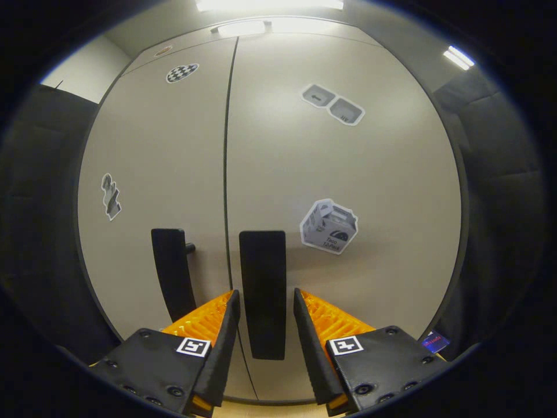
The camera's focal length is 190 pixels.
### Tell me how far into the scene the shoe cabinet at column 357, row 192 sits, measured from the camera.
Approximately 0.155 metres.

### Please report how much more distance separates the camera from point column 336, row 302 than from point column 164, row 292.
Approximately 0.036 metres.

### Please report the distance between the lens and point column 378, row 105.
Approximately 0.159 metres.

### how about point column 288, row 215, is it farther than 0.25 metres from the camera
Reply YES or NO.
NO.

